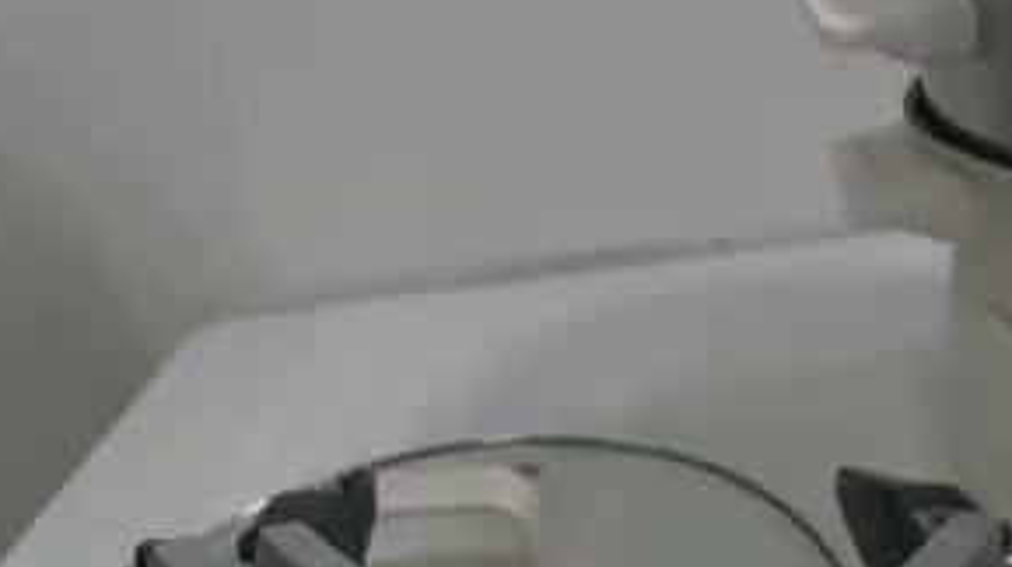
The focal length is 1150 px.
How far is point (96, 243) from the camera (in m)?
0.757
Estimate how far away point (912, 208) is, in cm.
37.7
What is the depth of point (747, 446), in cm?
50.1
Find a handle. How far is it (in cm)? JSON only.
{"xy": [894, 12], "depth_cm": 35.1}
